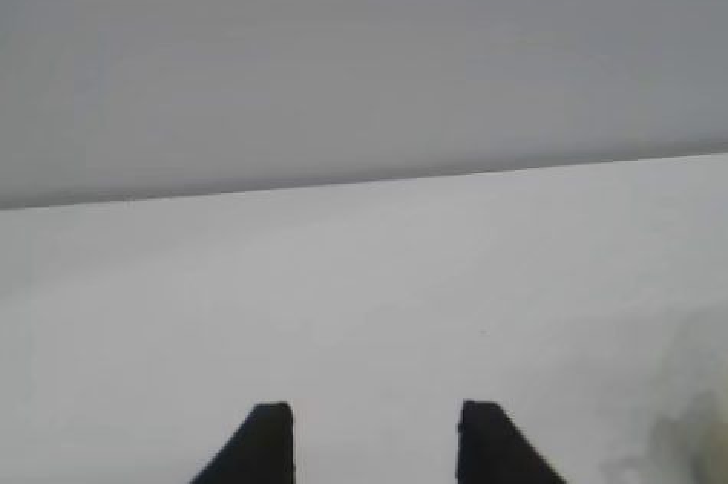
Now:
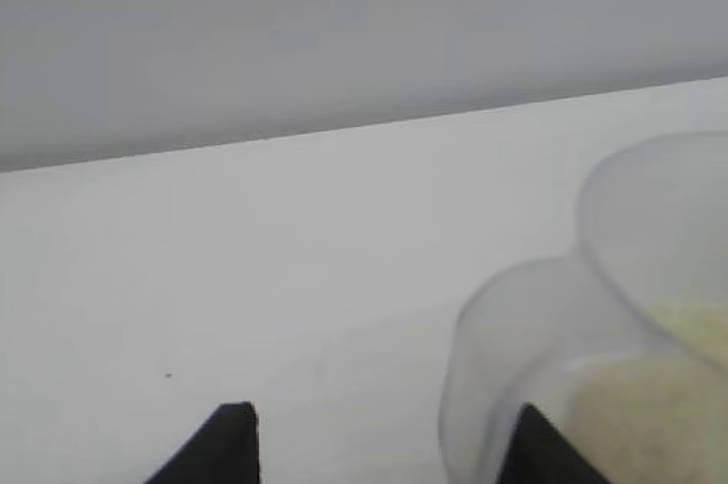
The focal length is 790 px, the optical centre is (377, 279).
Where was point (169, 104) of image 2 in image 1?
[474, 140]
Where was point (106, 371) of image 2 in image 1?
[442, 324]
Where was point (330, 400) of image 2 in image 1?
[580, 360]
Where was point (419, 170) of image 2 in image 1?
[654, 201]
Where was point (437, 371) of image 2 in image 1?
[653, 351]
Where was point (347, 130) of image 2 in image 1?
[600, 163]
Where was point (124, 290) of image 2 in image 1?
[448, 273]
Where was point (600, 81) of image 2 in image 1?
out of view
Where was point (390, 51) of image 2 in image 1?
[641, 105]
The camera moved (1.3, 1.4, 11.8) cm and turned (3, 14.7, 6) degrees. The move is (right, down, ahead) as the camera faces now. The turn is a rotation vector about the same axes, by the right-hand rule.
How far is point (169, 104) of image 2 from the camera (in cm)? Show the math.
Same point in image 1: (474, 140)
Lens distortion: small
Corrected for the turn = (474, 140) rotated by (-3, -14.7, -6) degrees = (258, 183)
Disparity in x = 258 − 169 = 89 px
Pixels from centre = 258 − 377 = -119 px
Depth = (focal length × move right − pixels from centre × move ahead) ÷ disparity = (790 × 1.3 − (-119) × 11.8) ÷ 89 = (1027 − (-1404.2)) ÷ 89 = 2431.2 ÷ 89 = 27.3 cm
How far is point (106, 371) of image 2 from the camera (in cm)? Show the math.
Same point in image 1: (442, 324)
Lens distortion: small
Corrected for the turn = (442, 324) rotated by (-3, -14.7, -6) degrees = (245, 370)
Disparity in x = 245 − 106 = 139 px
Pixels from centre = 245 − 377 = -132 px
Depth = (focal length × move right − pixels from centre × move ahead) ÷ disparity = (790 × 1.3 − (-132) × 11.8) ÷ 139 = (1027 − (-1557.6)) ÷ 139 = 2584.6 ÷ 139 = 18.6 cm
